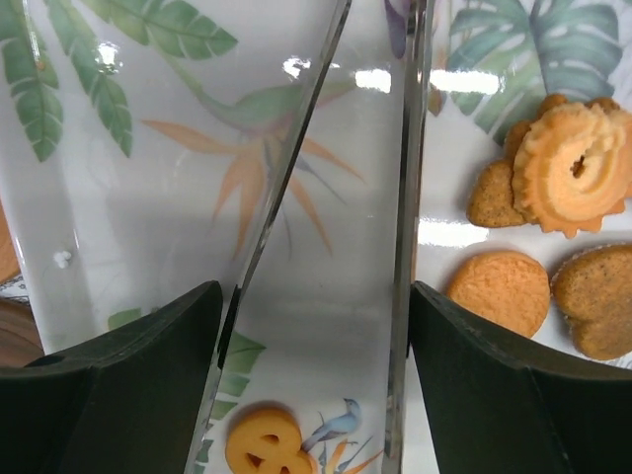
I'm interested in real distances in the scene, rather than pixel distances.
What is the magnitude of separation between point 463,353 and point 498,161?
6.9cm

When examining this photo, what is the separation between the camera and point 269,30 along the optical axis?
122 mm

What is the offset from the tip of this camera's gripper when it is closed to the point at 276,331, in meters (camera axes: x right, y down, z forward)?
(-0.015, 0.018, 0.010)

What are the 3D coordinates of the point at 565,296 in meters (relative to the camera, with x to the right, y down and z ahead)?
(0.093, 0.021, 0.143)

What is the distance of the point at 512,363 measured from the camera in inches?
2.84

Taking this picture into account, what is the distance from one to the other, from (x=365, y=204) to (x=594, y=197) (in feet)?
0.240

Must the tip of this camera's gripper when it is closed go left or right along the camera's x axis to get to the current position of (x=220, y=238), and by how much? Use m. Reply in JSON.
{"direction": "left", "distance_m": 0.034}

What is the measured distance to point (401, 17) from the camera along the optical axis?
0.121m

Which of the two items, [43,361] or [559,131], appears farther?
[559,131]

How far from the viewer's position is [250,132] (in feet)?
0.435

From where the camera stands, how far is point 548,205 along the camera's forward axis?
0.121 metres

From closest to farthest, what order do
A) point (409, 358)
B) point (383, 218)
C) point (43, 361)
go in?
1. point (43, 361)
2. point (383, 218)
3. point (409, 358)

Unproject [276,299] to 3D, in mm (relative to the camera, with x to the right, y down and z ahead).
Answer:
(-16, 23, 154)

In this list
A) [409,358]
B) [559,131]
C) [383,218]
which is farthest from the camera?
[409,358]

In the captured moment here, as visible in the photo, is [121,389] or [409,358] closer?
[121,389]

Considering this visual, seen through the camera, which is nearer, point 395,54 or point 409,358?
point 395,54

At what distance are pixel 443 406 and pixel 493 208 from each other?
66 mm

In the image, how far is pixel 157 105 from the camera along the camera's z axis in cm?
12.9

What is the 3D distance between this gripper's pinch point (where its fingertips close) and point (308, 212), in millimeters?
30

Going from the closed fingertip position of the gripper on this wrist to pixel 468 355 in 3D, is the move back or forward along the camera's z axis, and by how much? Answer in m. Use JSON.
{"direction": "back", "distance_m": 0.060}

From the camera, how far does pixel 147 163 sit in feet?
0.445

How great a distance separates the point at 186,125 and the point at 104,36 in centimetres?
3.6

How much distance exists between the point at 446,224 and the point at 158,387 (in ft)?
0.357

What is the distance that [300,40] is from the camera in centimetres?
12.3

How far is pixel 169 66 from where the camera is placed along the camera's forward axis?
0.125 m

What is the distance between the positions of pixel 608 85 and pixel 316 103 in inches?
3.89

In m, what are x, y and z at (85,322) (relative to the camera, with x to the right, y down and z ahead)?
(-0.093, 0.033, 0.154)
